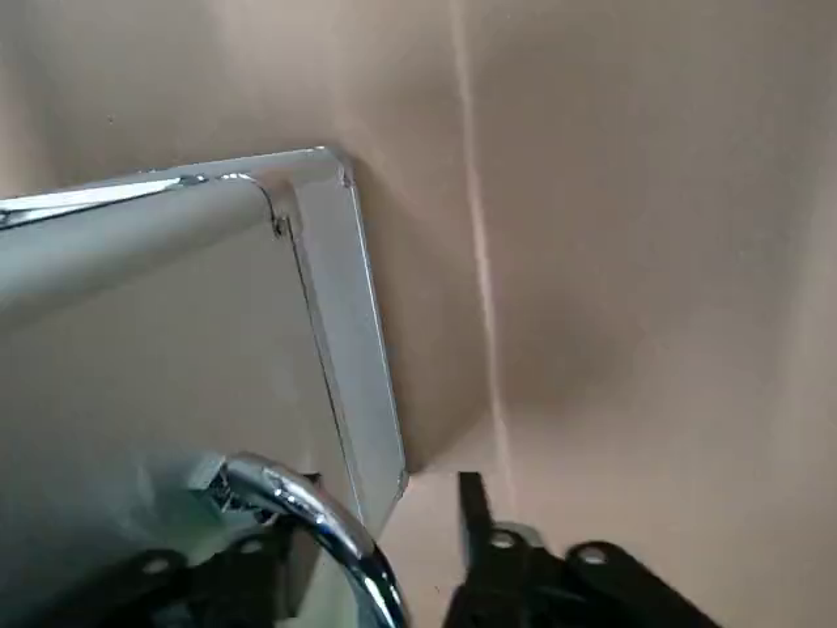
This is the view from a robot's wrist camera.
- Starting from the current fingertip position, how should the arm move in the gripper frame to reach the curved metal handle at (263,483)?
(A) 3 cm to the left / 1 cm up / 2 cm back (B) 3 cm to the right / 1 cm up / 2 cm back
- A
